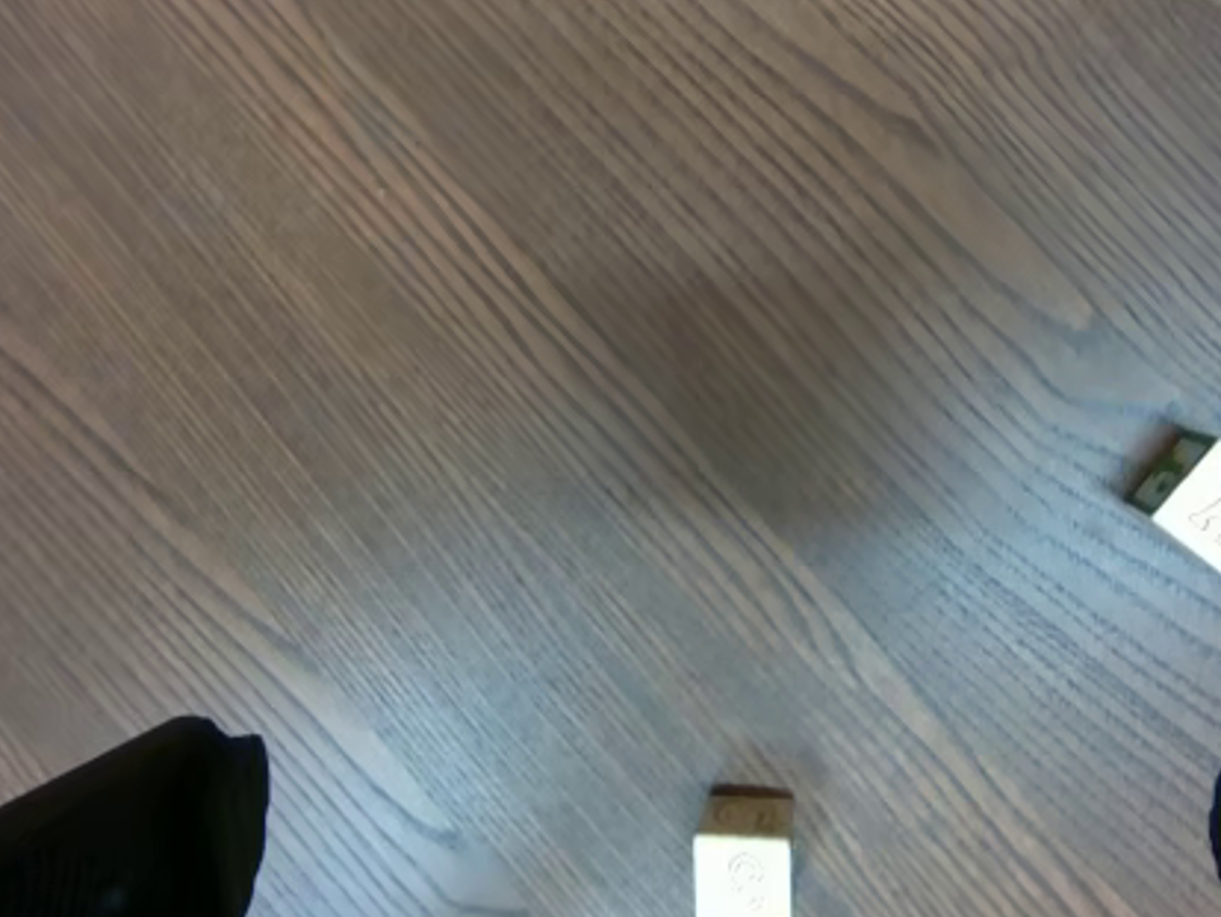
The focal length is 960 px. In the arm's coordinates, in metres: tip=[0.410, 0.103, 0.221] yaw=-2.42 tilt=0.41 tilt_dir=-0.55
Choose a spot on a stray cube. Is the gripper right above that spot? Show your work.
Stray cube: at (741, 844)
Going straight down, the gripper lands at: (786, 497)
Offset right in the picture ≈ -0.012 m
Offset up in the picture ≈ -0.107 m
Picture right, in the arm's axes = (cos(yaw), sin(yaw)) = (cos(-2.42), sin(-2.42)) = (-0.751, -0.661)
Picture up, in the arm's axes = (-sin(yaw), cos(yaw)) = (0.661, -0.751)
Move = offset right * picture right + offset up * picture up = -0.012 * (-0.751, -0.661) + (-0.107) * (0.661, -0.751) = (-0.062, 0.088) m
Goal = tip + move = (0.410, 0.103) + (-0.062, 0.088) = (0.348, 0.191) m
Length of the move = sqrt((-0.062)^2 + 0.088^2) = 0.108 m
Lined up (within 0.02 m)? 0.108 >= 0.02, so no
